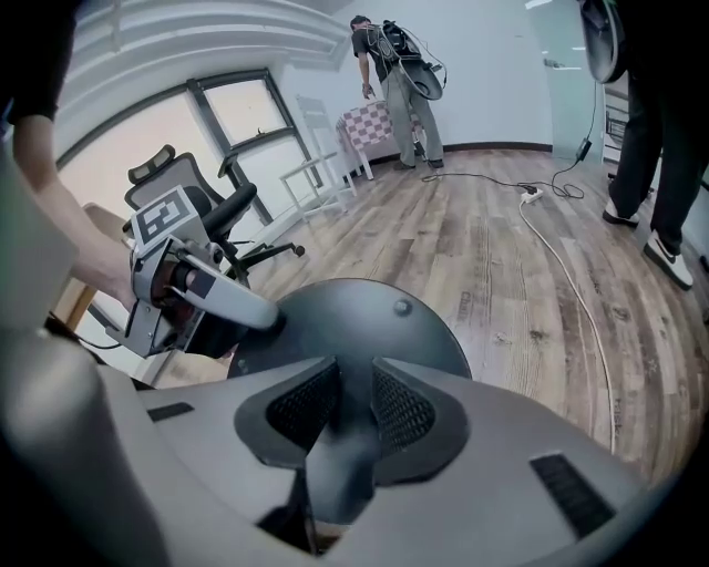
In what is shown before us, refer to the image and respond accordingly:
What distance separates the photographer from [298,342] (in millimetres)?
122

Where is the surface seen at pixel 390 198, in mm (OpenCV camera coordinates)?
(239, -566, 1087)

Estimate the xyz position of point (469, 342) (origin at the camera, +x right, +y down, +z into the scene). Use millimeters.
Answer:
(257, 143, 327)

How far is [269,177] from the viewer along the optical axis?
1460mm

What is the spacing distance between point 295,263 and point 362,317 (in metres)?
0.856

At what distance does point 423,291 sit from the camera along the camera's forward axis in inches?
18.66

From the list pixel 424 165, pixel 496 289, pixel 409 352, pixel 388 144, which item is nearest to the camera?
pixel 409 352

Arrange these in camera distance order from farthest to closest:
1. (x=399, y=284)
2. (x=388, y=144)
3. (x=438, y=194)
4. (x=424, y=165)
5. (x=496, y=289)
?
(x=388, y=144), (x=424, y=165), (x=438, y=194), (x=399, y=284), (x=496, y=289)

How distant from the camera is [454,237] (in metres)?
0.586

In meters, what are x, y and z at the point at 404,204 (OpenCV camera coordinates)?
(0.295, -0.460, 0.944)

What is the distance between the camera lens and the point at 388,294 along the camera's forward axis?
5.27 inches

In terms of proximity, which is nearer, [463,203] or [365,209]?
[463,203]

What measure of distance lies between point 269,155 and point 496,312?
2.151 meters

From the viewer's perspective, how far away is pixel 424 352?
11.2cm

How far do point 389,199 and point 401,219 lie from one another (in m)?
0.350

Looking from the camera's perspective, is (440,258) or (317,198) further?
(317,198)

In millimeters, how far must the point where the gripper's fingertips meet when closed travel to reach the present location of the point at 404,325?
50

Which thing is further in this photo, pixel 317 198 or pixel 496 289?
pixel 317 198

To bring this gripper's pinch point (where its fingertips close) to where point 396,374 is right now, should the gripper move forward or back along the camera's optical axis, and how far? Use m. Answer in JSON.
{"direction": "back", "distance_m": 0.022}

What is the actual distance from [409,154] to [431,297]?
173.4cm

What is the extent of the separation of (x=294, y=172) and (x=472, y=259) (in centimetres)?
119.8

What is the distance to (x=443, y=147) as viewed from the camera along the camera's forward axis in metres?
1.721

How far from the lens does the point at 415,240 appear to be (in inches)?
25.84

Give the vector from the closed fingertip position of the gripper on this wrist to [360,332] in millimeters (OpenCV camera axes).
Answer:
(10, -14, 15)

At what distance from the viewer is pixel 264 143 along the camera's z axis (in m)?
1.308

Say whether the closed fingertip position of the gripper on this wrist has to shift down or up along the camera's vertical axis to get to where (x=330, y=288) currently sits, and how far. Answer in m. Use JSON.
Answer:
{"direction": "up", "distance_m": 0.046}

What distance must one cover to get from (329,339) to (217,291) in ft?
0.295
